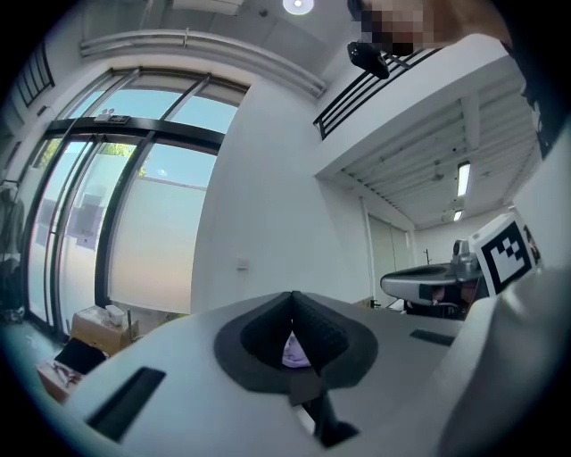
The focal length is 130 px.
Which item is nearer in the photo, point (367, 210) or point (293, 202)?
point (293, 202)

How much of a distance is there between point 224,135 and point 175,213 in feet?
3.675

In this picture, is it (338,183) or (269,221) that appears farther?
(338,183)

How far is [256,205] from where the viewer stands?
3.834ft

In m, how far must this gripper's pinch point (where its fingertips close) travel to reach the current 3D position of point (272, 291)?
1.075

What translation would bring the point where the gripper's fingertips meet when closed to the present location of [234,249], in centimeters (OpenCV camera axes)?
(-42.6, 12.1, 87.9)

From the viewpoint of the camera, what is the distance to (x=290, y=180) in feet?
4.741

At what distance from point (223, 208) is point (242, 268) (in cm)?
49.7

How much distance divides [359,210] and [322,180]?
90.6 centimetres

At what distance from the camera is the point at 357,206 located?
83.90 inches

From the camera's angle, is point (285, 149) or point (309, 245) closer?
point (309, 245)

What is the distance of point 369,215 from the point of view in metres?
2.524

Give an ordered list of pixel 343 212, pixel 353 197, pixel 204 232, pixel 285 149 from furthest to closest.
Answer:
pixel 353 197, pixel 343 212, pixel 285 149, pixel 204 232

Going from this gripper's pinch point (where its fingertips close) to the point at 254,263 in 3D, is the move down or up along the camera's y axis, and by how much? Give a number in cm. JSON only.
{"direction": "down", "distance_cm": 24.5}

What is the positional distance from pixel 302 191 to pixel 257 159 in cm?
59.9

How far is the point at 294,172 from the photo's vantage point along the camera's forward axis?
1.512 meters

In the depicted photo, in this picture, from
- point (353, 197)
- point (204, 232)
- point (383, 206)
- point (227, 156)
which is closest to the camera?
point (204, 232)

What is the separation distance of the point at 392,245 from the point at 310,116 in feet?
11.583

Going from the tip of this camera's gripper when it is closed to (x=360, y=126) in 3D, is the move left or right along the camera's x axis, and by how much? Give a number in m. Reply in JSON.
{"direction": "right", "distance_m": 0.744}

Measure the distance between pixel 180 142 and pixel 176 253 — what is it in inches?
50.26

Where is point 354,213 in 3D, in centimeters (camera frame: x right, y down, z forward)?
(106.1, -21.1, 201.9)

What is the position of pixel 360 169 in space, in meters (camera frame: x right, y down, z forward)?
(1.134, -0.906, 1.861)

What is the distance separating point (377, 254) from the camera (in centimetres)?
237.3

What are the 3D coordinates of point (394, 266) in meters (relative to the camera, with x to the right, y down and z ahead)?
(2.662, 0.991, 2.778)

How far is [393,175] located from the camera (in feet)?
6.088

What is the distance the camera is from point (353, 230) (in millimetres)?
1888

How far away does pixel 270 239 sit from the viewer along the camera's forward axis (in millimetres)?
1169
